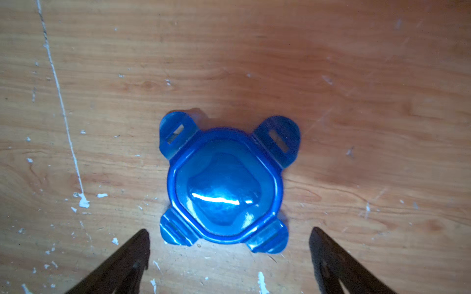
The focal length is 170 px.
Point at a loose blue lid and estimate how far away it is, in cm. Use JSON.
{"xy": [224, 188], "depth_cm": 11.9}
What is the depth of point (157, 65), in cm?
11.8
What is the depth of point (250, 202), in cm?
12.0
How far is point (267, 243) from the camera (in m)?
0.130
